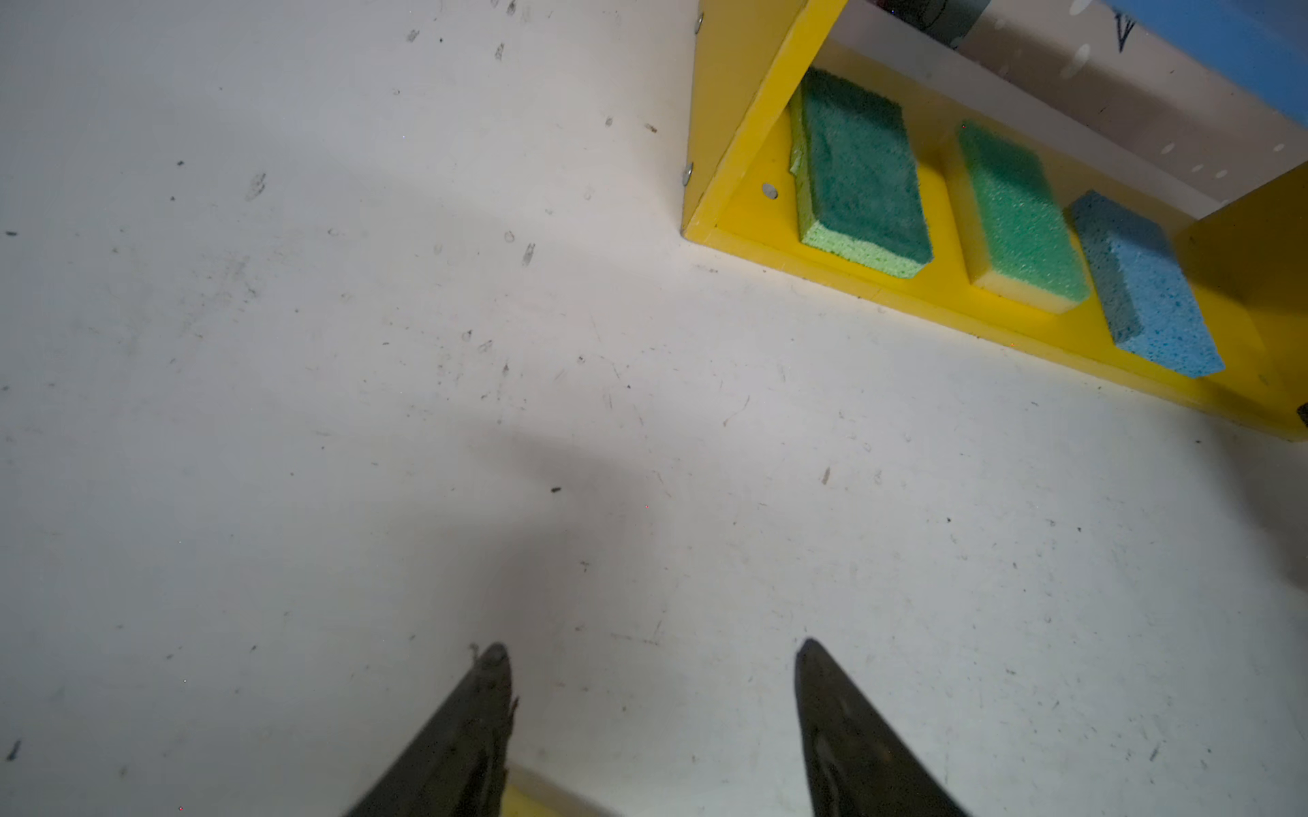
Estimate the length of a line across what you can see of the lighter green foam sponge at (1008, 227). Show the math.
Real size ≈ 12.5 cm
Edge pixels: (964, 123), (1044, 310)
Size in the image = √((1044 - 964)² + (310 - 123)²) = 203 px
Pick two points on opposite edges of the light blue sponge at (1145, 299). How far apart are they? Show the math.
Real size ≈ 13.5 cm
Edge pixels: (1098, 193), (1178, 372)
Size in the image = √((1178 - 1098)² + (372 - 193)²) = 196 px
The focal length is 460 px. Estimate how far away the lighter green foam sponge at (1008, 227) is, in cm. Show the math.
Distance from the camera = focal length · real size / size in the image = 460 · 12.5 / 203 = 28.3 cm
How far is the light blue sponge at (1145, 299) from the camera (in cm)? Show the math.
Distance from the camera = focal length · real size / size in the image = 460 · 13.5 / 196 = 31.7 cm
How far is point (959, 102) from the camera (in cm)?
38.2
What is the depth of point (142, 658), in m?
0.12
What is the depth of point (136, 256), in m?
0.15
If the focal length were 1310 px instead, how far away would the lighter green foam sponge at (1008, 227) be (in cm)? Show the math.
Distance from the camera = focal length · real size / size in the image = 1310 · 12.5 / 203 = 80.7 cm
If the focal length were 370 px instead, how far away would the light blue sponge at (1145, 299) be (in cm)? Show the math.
Distance from the camera = focal length · real size / size in the image = 370 · 13.5 / 196 = 25.5 cm
